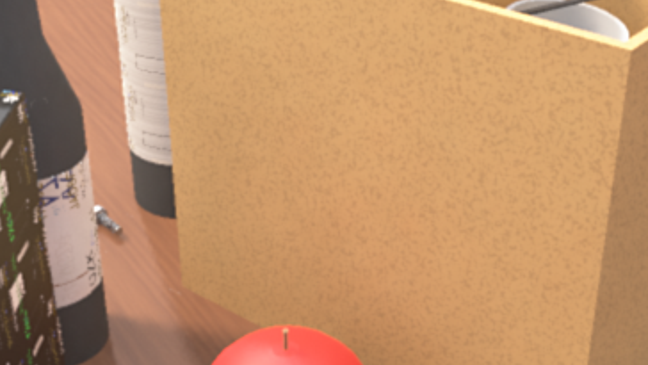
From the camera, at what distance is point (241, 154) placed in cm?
61.1

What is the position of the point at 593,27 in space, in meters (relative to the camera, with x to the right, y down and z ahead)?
(0.181, -0.104, 0.794)

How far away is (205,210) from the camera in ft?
2.133

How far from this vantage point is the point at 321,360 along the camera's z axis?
511mm

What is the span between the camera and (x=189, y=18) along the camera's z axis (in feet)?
1.957

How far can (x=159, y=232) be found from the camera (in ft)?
2.448

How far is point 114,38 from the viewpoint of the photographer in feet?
3.365

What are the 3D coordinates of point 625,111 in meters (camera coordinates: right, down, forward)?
(0.116, -0.027, 0.454)

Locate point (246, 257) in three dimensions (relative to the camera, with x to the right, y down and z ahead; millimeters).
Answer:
(-42, 41, 642)

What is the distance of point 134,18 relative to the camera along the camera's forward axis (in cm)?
70.0

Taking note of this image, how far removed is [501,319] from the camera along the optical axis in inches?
21.08

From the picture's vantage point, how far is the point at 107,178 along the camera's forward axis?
31.78 inches
